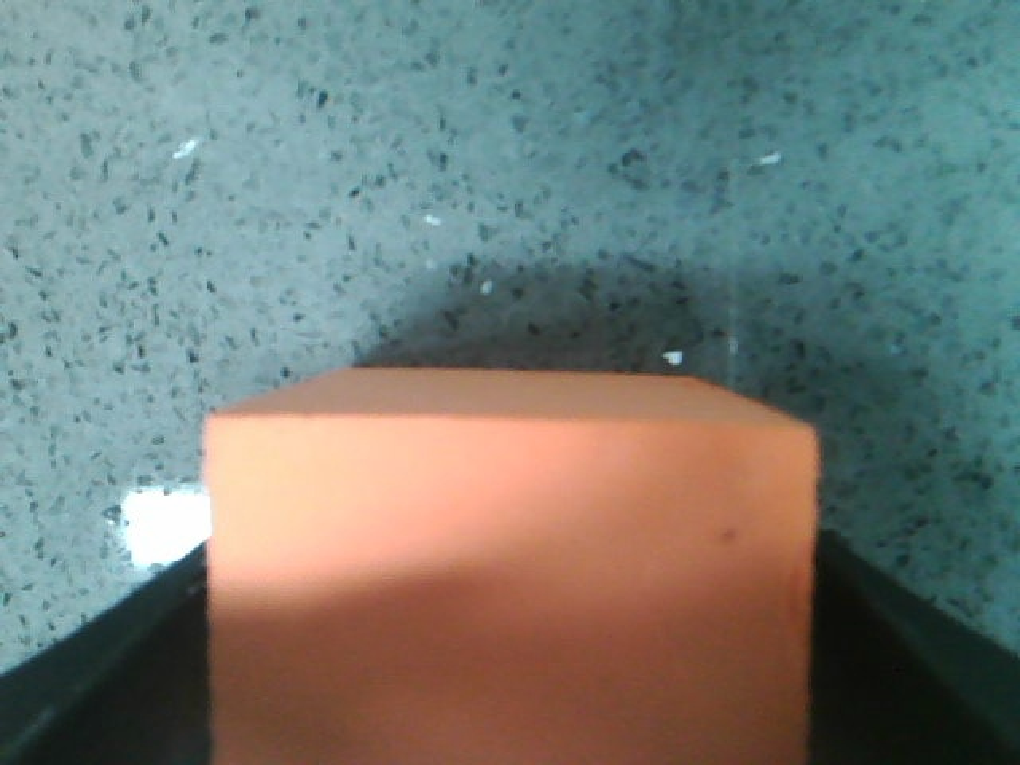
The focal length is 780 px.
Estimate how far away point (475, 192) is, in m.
0.14
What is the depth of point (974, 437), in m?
0.14
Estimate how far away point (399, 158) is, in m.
0.14
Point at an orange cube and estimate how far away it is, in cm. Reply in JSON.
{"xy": [510, 526], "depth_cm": 7.8}
